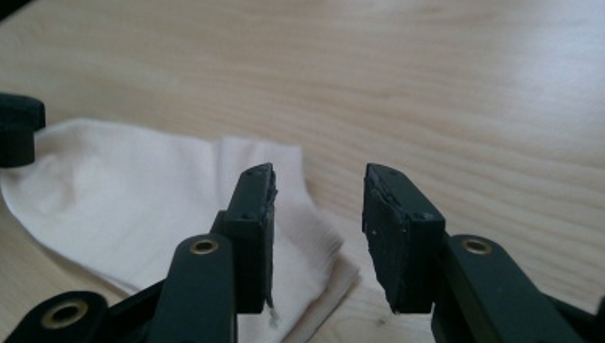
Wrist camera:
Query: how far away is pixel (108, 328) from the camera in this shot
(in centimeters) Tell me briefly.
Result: The range from the camera to pixel (108, 328) is 5.6 centimeters.
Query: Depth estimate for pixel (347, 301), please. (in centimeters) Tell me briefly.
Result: Seen from the camera, pixel (347, 301) lies at a depth of 14.0 centimeters.
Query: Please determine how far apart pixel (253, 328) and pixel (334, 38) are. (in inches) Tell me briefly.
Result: The segment joining pixel (253, 328) and pixel (334, 38) has a length of 7.9 inches.
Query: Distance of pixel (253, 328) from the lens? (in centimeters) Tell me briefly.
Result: From the lens, pixel (253, 328) is about 13.2 centimeters away.
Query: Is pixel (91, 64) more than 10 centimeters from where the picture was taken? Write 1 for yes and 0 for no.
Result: 1
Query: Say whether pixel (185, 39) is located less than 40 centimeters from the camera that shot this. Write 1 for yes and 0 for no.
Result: 1
